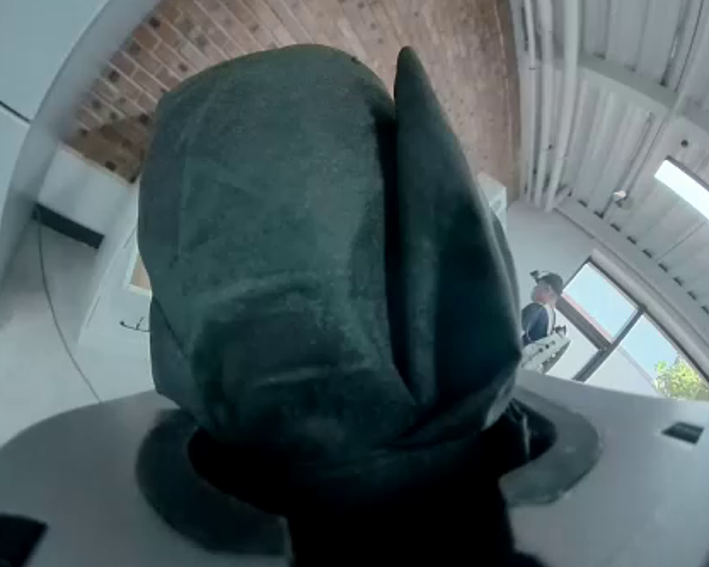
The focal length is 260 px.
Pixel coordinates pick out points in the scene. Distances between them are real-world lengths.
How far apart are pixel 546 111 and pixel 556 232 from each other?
1.732 m

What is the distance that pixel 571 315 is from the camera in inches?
103.82

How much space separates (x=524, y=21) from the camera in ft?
2.898

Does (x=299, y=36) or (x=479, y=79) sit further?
(x=479, y=79)

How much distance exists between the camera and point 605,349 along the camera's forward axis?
7.679ft

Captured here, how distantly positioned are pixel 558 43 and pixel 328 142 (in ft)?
6.807

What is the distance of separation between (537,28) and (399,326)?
6.747 ft

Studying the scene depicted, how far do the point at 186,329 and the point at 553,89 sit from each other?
229.5 centimetres

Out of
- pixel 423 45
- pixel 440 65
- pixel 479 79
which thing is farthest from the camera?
pixel 479 79

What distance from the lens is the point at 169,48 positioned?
1.865ft

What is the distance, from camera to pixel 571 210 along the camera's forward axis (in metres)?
2.470

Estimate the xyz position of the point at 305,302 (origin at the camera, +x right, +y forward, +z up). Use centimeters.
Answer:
(-1.3, 7.0, -0.5)

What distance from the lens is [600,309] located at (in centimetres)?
242.7

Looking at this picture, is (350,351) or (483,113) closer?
(350,351)

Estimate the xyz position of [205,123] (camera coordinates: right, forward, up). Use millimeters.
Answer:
(-49, 67, 49)

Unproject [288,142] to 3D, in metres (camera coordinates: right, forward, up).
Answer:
(-0.020, 0.068, 0.041)

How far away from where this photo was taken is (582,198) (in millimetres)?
2354

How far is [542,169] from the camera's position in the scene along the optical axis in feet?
6.776

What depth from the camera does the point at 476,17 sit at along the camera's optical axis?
87.2 cm

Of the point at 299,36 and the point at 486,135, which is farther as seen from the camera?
the point at 486,135

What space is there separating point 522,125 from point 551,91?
632 millimetres

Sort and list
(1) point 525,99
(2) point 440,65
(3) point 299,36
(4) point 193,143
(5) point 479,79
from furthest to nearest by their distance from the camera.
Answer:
(1) point 525,99 → (5) point 479,79 → (2) point 440,65 → (3) point 299,36 → (4) point 193,143

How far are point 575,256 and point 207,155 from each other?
3591 millimetres
